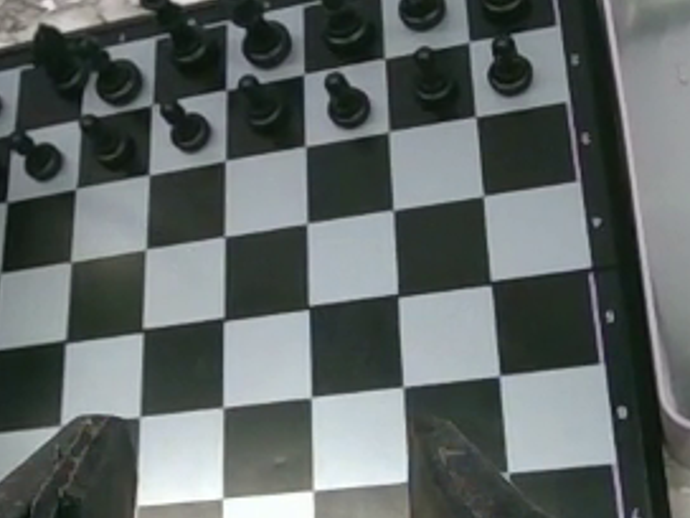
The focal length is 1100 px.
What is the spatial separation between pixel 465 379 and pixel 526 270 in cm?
4.1

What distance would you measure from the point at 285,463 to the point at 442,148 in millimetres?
122

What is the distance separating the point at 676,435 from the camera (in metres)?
0.316

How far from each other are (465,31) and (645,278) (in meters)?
0.131

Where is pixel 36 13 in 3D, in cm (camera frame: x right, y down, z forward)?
(-13.9, -11.0, 49.5)

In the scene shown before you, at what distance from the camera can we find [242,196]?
0.405 m

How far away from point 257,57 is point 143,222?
0.251 ft

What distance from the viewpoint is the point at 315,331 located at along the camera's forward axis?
1.231 feet

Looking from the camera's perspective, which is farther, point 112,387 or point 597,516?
point 112,387

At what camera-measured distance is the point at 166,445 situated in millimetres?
374

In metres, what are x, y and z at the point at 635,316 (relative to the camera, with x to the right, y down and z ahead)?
(0.091, 0.018, 0.348)

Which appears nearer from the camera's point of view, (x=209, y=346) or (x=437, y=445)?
(x=437, y=445)

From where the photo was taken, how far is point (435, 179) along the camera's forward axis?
0.386 m

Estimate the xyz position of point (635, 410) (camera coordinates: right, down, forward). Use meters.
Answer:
(0.088, 0.046, 0.336)

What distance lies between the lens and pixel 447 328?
363 mm

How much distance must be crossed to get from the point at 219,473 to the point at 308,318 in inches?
2.37

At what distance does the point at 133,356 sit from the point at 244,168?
80 millimetres

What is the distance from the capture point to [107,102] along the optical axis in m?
0.439

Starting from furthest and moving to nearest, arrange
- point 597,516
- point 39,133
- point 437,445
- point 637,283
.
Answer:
point 39,133 > point 637,283 > point 597,516 > point 437,445

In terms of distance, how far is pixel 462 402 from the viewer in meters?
0.351

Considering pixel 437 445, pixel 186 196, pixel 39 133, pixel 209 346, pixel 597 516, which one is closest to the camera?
pixel 437 445

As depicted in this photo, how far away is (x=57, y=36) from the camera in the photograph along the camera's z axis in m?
0.437
